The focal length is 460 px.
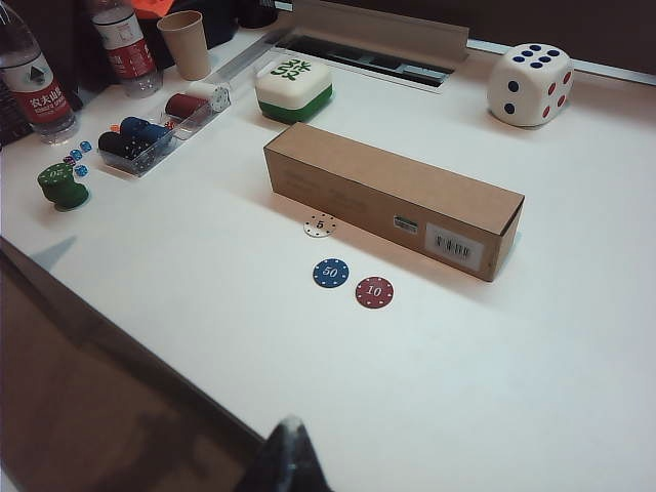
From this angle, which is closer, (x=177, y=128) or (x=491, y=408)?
(x=491, y=408)

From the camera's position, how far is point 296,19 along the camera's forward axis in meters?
0.924

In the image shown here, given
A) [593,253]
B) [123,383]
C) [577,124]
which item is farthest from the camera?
[123,383]

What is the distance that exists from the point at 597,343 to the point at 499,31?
544mm

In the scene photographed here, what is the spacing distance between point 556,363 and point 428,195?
0.628 ft

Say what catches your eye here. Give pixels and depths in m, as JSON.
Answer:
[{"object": "rectangular box", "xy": [399, 196], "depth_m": 0.472}, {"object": "blue chip", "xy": [329, 273], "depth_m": 0.497}, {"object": "white chip", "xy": [320, 226], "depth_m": 0.547}, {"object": "red chip", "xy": [375, 292], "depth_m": 0.474}, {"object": "barcode label", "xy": [452, 245], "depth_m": 0.468}]

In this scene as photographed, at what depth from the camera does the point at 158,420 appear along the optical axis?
1.086 m

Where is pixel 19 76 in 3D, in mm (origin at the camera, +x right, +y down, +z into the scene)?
(-432, -232, 642)

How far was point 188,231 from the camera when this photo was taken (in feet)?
1.850

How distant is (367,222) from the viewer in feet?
1.723

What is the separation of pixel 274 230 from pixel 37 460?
0.932 meters

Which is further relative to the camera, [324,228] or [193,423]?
[193,423]

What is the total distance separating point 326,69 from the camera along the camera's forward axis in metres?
0.694

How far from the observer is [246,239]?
0.545 m

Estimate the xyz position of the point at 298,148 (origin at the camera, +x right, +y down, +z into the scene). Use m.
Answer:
(-0.041, -0.113, 0.545)

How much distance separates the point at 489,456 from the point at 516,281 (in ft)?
0.584

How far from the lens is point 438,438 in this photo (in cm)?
37.3

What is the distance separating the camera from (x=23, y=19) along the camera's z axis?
66.3cm
